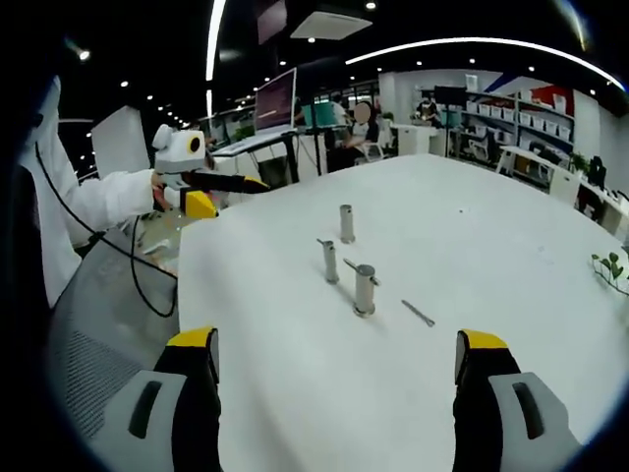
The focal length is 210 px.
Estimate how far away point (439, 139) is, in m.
3.327
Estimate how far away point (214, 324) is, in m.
0.234
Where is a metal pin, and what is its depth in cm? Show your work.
Location: (348, 236)
Edge pixels: (347, 204), (348, 243)
Size in the image = sqrt((348 - 347)^2 + (243 - 204)^2) = 39 px
Actual size: about 6.8 cm
Depth = focal length * actual size / size in the image = 210 * 6.8 / 39 = 36.6 cm
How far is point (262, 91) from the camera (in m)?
0.739
